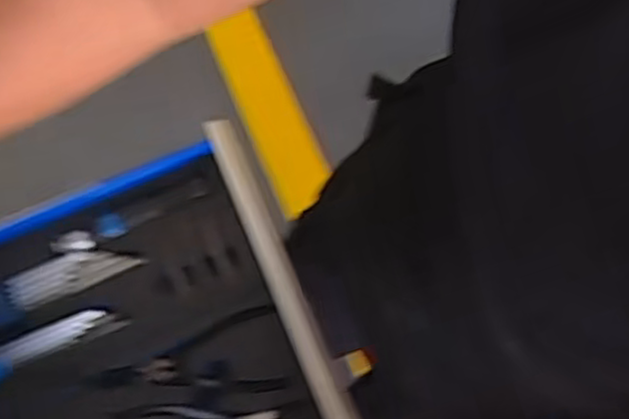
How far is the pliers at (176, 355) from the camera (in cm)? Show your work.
Opposite edges: (97, 389), (274, 310)
Actual span across the line of sight ≈ 17.9 cm
Span in the image = √((274 − 97)² + (389 − 310)²) = 194 px
Focal length ≈ 720 px
Depth = focal length × actual span ÷ span in the image = 720 × 17.9 ÷ 194 = 66.4 cm
